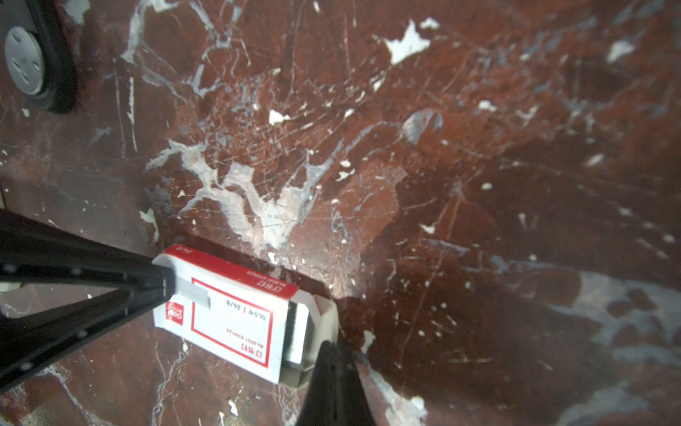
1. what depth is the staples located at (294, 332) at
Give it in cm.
9.5cm
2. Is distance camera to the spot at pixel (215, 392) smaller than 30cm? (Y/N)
Y
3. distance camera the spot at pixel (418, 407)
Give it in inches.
3.7in
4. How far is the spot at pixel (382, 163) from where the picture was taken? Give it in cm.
8.3cm
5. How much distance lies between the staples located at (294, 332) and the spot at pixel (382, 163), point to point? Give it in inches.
2.7in
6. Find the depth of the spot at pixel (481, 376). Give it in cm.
8.4cm
